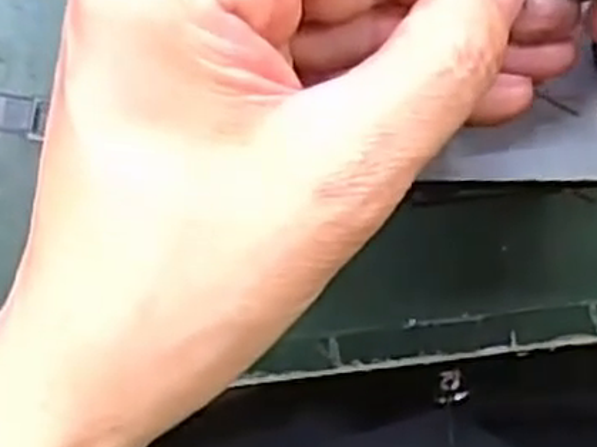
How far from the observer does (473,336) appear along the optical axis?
319 mm

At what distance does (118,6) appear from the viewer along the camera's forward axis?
0.168m

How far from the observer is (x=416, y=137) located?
17.8cm

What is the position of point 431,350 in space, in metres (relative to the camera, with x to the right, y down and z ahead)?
(0.044, 0.041, 0.320)

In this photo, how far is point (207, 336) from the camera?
7.02 inches

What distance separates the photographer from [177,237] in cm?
17.2

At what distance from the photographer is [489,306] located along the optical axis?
31.9 cm

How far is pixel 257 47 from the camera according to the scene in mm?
173

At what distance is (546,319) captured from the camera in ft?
1.043

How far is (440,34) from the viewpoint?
0.181 m
